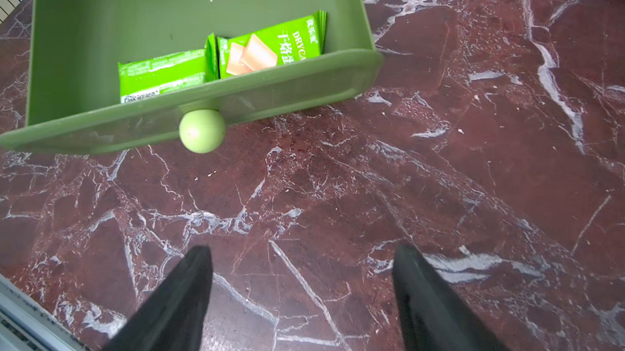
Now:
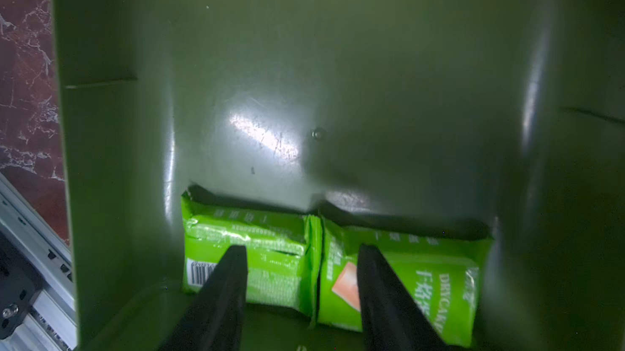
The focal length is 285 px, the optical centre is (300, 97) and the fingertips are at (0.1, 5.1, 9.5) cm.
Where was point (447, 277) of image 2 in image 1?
[297, 33]
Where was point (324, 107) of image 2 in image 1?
out of view
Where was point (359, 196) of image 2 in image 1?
[242, 23]
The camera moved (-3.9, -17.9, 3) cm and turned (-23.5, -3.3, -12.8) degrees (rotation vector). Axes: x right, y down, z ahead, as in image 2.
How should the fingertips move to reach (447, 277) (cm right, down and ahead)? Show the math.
Same point in image 1: (297, 33)
Lens distortion: small
Corrected for the turn = (297, 33) rotated by (23.5, 3.3, 12.8) degrees = (347, -107)
Disparity in y = -107 - 277 = -384 px
Pixels from centre = -107 - 97 = -204 px
Depth = (focal length * move down - pixels from centre * move ahead) / disparity = (285 * (-17.9) - (-204) * 3) / (-384) = (-5101.5 - (-612)) / (-384) = -4489.5 / (-384) = 11.7 cm
Right of the camera ≈ 6.0 cm
Down from the camera ≈ 6.9 cm
Offset = (right, down, depth) - fingertips = (6.0, 6.9, 11.7) - (0.1, 5.1, 9.5) = (5.9, 1.8, 2.2) cm
Between the fingers? no
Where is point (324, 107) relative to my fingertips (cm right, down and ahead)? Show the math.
Same point in image 1: out of view, so can't triangulate
Estimated depth ≈ 13.8 cm
Right of the camera = (x - centre x) * depth / focal length = (324 - 300) * 13.8 / 285 = 1.2 cm
Down from the camera = (y - centre y) * depth / focal length = (107 - 97) * 13.8 / 285 = 0.5 cm
Offset = (right, down, depth) - fingertips = (1.2, 0.5, 13.8) - (0.1, 5.1, 9.5) = (1.1, -4.6, 4.3) cm
Between the fingers? no
